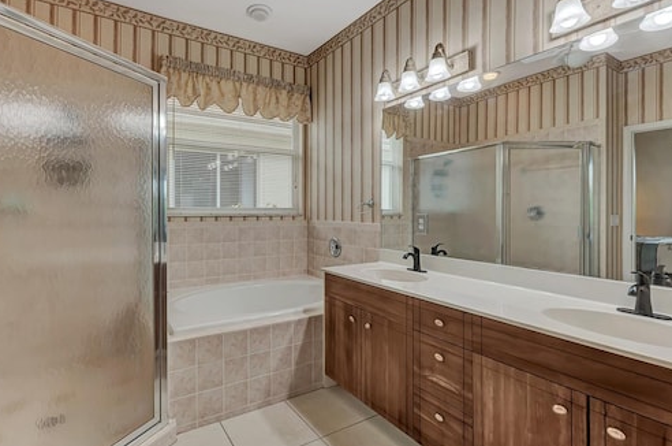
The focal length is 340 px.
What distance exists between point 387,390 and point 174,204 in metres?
2.02

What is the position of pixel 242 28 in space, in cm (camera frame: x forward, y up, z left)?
(263, 157, 76)

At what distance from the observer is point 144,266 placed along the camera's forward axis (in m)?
1.70

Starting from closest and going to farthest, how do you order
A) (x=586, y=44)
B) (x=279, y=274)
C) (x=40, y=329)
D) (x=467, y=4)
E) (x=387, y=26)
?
(x=40, y=329) < (x=586, y=44) < (x=467, y=4) < (x=387, y=26) < (x=279, y=274)

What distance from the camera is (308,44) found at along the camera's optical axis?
9.71ft

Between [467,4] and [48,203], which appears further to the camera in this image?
[467,4]

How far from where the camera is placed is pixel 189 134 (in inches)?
106

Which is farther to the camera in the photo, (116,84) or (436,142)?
(436,142)

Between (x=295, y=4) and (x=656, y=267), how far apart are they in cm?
246

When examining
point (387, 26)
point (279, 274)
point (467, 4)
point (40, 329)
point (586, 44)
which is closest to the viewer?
point (40, 329)

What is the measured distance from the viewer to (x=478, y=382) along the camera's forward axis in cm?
137

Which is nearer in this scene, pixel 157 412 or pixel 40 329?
pixel 40 329

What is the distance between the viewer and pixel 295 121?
319 cm

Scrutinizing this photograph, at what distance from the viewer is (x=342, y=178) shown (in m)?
2.86

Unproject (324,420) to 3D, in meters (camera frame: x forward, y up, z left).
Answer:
(2.00, -1.12, 0.08)

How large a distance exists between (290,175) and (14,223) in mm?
2264

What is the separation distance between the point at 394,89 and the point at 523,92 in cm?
88

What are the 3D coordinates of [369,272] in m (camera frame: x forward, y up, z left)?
(2.14, -0.30, -0.19)

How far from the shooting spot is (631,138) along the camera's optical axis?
1.41 m

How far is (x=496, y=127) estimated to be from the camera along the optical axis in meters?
1.84

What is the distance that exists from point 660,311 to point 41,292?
2.30 metres

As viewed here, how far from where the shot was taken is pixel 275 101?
9.77ft

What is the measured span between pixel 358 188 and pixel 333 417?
5.11 ft
